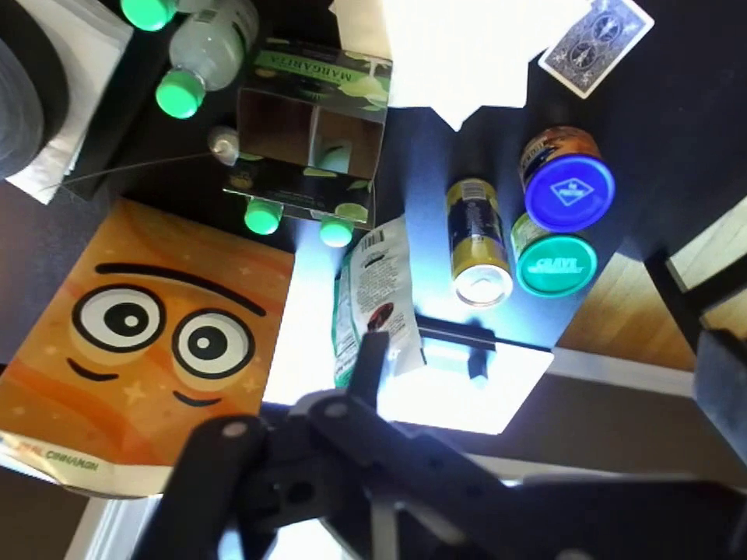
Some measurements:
Any idea how wide the can located at column 569, row 183 is? Roughly is fine. Don't use digits.
Seventy-nine millimetres
